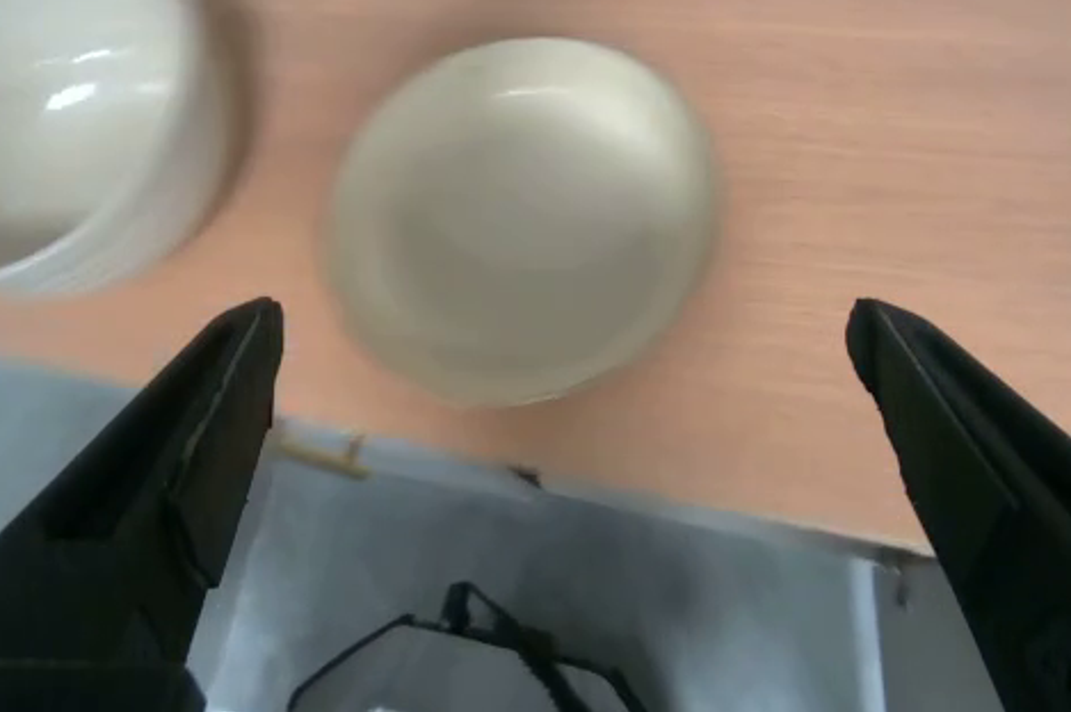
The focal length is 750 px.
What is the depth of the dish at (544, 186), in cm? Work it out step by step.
Actual size ≈ 15.4 cm
Edges: (404, 374), (638, 62)
Apparent size = √((638 - 404)² + (374 - 62)²) = 390 px
Depth = focal length · actual size / apparent size = 750 · 15.4 / 390 = 29.6 cm
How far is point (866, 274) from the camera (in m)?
0.263
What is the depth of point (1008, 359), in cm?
24.3
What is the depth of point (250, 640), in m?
1.059
